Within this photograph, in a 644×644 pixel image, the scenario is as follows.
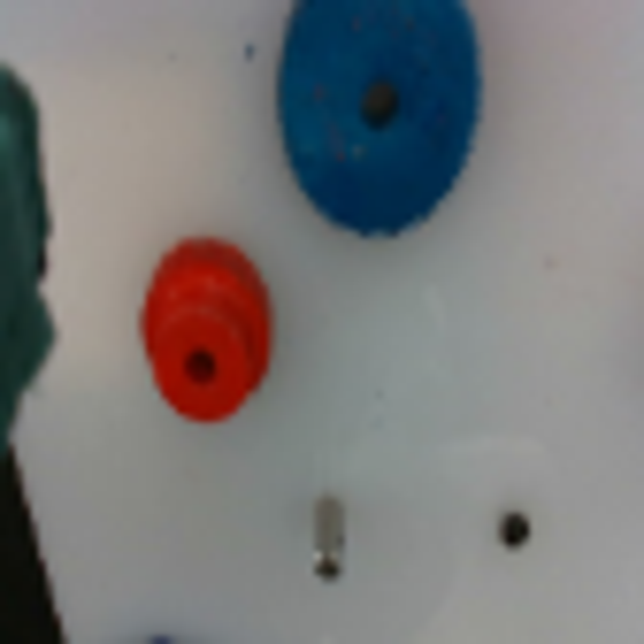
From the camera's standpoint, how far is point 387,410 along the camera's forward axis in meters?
0.346

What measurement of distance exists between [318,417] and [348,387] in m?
0.030

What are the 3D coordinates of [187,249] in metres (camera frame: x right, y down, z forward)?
(-0.076, -0.042, 0.314)

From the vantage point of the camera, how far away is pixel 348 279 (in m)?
0.322

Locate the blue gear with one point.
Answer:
(379, 111)

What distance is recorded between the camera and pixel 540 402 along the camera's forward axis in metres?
0.333

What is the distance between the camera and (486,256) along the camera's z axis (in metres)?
0.306

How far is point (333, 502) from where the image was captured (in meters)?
0.374

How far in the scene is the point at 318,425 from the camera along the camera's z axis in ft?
1.171

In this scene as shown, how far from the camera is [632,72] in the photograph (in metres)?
0.262

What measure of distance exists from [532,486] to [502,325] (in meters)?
0.118

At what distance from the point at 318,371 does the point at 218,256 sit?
9.1 cm

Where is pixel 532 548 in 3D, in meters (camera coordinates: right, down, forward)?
(0.146, 0.157, 0.371)

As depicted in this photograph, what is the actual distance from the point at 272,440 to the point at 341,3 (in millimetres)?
258

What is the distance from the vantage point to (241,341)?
29.9 centimetres

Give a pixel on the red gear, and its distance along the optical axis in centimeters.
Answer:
(203,325), 29.5 centimeters
